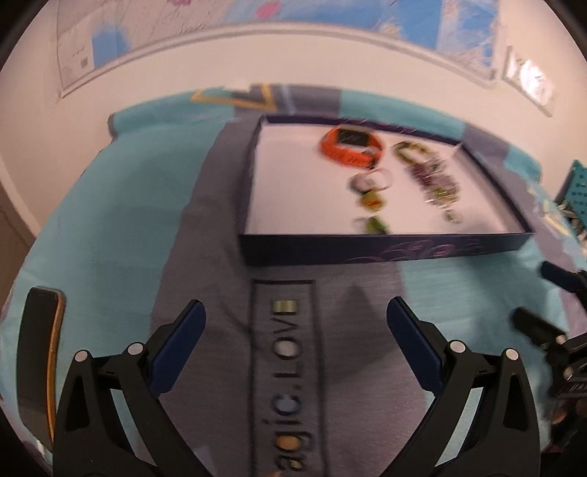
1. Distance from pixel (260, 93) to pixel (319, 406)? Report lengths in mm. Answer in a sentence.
The 3D distance between pixel (319, 406) and pixel (260, 93) comes to 380 mm.
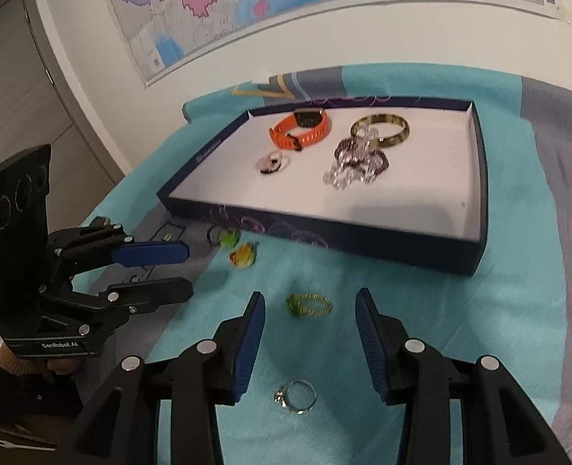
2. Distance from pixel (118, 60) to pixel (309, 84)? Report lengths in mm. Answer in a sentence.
The 3D distance between pixel (309, 84) and pixel (118, 60) comes to 735 mm.
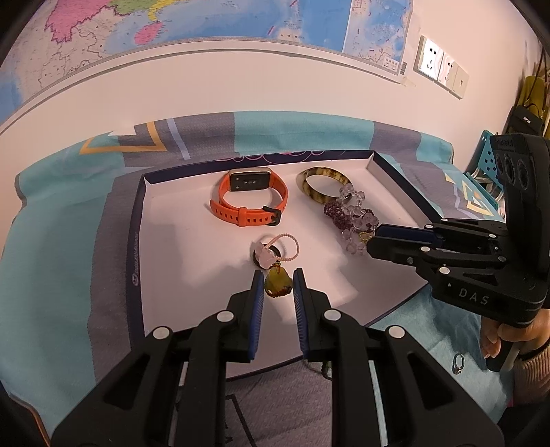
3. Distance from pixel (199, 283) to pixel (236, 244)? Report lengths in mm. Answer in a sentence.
The 3D distance between pixel (236, 244) and pixel (199, 283) comes to 45 mm.
